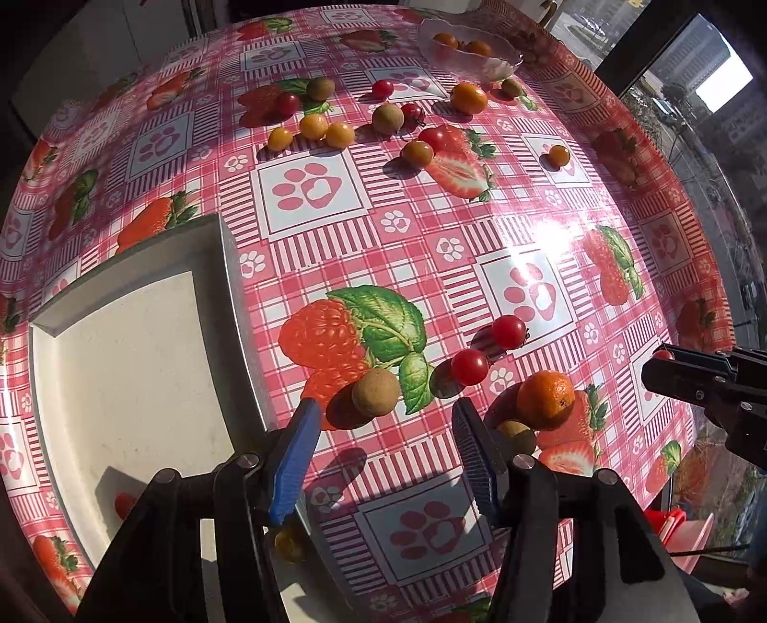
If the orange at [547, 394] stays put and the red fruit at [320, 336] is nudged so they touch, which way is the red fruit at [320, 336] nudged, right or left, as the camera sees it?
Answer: Right.
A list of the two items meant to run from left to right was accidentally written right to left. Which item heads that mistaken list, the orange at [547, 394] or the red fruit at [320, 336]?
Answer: The orange.
